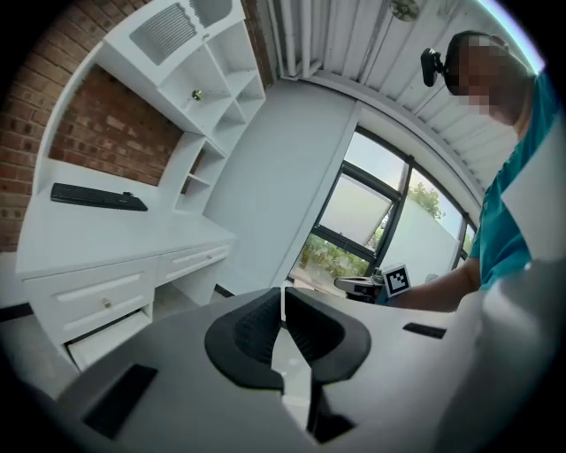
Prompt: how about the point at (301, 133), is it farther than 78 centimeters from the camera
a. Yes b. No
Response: a

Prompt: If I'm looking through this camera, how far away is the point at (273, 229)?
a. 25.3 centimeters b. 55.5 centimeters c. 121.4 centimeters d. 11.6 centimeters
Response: c

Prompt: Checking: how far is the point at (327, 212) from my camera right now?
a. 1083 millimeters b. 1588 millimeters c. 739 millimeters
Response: b

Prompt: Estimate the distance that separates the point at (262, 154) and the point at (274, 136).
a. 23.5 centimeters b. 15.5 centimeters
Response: a

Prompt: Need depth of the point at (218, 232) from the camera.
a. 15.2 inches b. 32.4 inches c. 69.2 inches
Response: b

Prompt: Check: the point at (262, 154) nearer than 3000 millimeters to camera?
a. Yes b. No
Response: a

